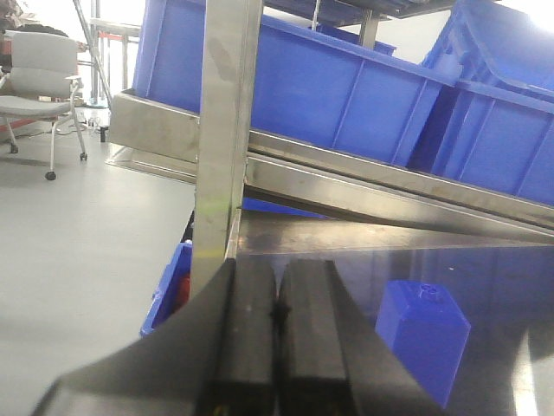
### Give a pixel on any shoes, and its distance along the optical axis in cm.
I can't spot any shoes.

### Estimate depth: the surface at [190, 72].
61.1 cm.

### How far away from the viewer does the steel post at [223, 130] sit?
53.5 cm.

